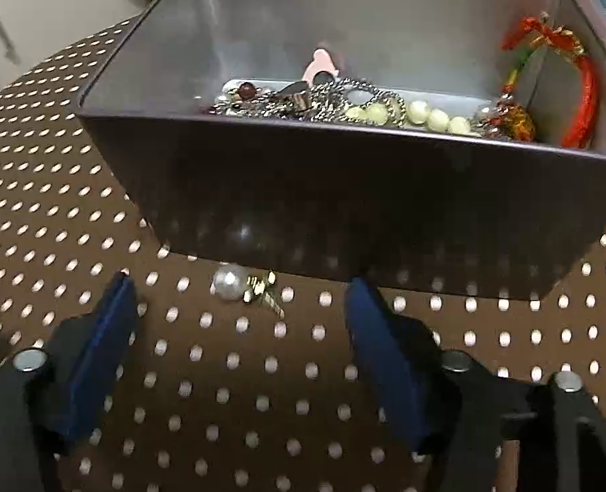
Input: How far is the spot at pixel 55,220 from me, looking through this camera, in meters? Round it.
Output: 0.15 m
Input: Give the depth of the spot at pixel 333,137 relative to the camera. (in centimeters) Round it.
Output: 7 cm
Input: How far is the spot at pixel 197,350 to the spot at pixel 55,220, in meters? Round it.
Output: 0.09 m
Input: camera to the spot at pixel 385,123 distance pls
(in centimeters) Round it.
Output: 16 cm
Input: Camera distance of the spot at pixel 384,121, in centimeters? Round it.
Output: 16 cm
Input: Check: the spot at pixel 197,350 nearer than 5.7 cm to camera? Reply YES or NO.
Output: NO
